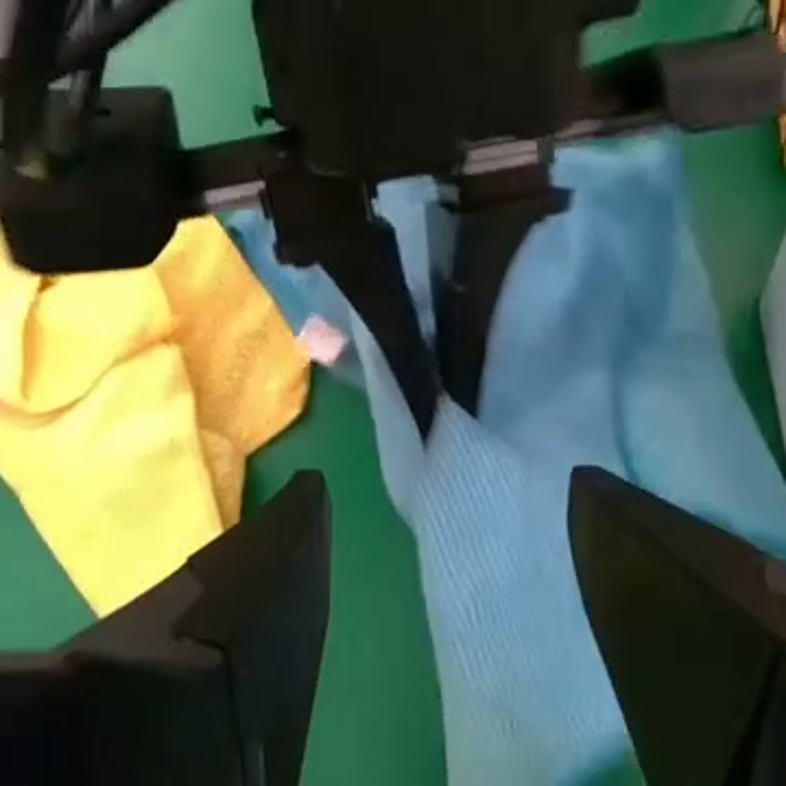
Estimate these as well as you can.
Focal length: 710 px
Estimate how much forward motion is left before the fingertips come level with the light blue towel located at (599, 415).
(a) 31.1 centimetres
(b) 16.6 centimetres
(b)
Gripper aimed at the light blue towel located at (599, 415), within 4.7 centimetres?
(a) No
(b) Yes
(a)
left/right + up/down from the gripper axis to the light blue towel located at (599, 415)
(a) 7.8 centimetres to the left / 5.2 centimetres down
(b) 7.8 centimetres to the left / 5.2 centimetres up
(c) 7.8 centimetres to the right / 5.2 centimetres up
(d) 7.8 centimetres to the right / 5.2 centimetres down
(d)
